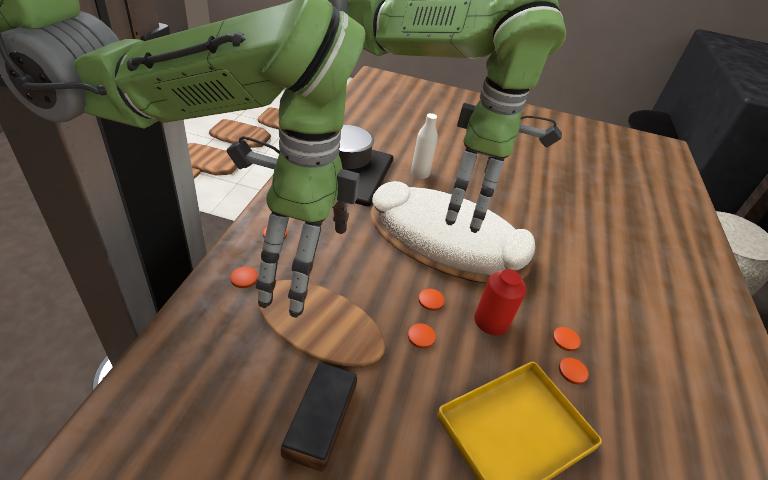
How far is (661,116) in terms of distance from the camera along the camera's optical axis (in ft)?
7.678

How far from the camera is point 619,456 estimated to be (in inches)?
25.61

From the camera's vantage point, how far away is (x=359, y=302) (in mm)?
794

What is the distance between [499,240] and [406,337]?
0.871ft

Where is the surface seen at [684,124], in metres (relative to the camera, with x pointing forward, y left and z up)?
(2.168, -1.364, 0.524)

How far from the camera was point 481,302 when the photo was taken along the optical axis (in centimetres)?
76.7

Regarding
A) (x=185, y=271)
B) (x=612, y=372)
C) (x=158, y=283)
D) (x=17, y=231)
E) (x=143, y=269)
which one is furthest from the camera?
(x=17, y=231)

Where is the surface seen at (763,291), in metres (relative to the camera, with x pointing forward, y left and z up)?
(2.051, -1.630, -0.221)

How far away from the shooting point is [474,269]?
2.791 feet

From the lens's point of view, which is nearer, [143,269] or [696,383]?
[696,383]

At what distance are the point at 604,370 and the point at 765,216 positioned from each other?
69.07 inches

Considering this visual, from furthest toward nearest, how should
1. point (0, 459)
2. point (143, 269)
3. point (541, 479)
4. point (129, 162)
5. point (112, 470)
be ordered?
point (0, 459), point (143, 269), point (129, 162), point (541, 479), point (112, 470)

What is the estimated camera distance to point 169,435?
597mm

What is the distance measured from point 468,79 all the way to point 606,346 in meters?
2.419

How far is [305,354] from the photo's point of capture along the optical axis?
708 mm

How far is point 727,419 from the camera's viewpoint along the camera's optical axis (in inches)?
28.15

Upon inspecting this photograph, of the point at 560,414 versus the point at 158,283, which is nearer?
the point at 560,414

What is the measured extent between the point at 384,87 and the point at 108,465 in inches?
45.56

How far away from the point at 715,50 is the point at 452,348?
2162 millimetres

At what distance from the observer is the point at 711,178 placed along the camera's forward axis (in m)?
1.932

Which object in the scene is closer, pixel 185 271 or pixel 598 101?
pixel 185 271

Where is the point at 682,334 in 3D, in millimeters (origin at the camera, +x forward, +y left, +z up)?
(831, -519, -164)

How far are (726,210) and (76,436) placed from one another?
2326mm
